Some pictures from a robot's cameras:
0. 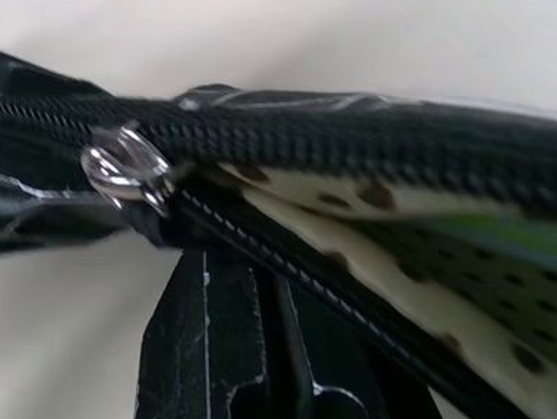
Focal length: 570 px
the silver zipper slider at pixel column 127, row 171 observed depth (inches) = 2
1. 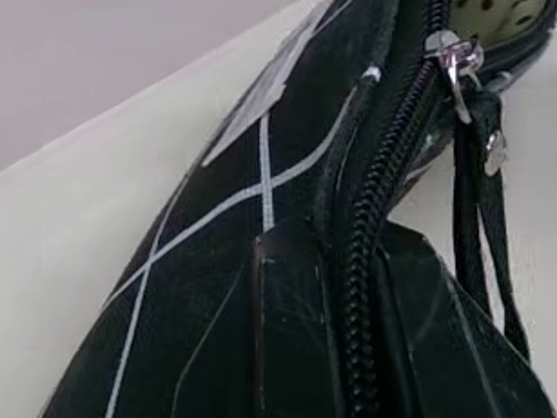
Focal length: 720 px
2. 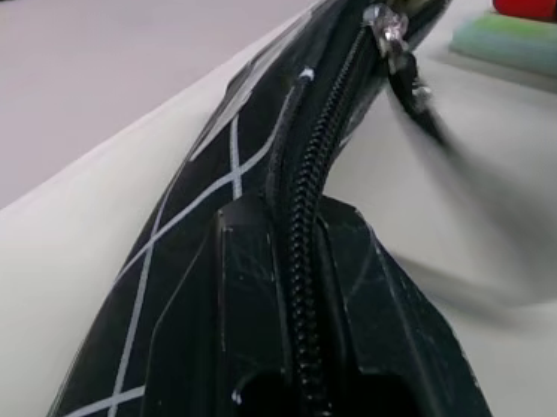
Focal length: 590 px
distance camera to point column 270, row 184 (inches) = 3
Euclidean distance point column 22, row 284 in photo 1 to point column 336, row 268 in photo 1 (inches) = 7
